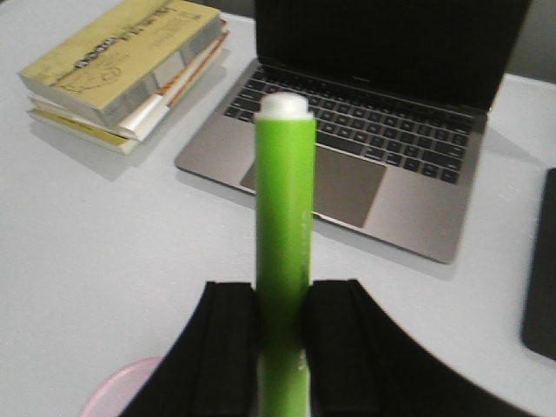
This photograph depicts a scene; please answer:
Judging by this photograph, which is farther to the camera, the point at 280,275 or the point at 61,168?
the point at 61,168

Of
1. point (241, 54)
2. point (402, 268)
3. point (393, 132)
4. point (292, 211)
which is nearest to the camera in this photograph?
point (292, 211)

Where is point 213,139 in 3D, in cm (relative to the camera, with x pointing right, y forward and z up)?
(-7.1, 49.1, 6.8)

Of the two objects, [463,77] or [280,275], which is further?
[463,77]

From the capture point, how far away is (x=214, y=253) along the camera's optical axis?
0.412 m

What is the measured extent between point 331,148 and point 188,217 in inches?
6.80

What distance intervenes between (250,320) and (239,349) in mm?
11

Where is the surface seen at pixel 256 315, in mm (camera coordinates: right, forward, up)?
(-5, 105, -29)

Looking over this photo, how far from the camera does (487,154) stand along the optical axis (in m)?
0.469

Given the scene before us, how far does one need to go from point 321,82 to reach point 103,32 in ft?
0.914

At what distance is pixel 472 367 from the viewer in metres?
0.338

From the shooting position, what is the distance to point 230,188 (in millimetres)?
459

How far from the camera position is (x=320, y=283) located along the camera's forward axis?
11.3 centimetres

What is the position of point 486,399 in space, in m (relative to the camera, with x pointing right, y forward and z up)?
(0.034, 0.070, -0.033)

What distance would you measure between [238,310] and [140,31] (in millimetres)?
511

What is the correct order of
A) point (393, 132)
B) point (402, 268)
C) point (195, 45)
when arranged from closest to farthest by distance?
point (402, 268) → point (393, 132) → point (195, 45)

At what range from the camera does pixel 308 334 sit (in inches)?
3.94

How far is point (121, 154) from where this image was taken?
0.498m

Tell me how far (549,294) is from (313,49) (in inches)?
14.47

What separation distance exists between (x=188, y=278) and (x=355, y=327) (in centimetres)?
32.2

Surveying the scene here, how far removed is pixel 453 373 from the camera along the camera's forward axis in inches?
3.04

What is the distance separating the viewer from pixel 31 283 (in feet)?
1.326

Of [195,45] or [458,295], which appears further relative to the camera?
[195,45]
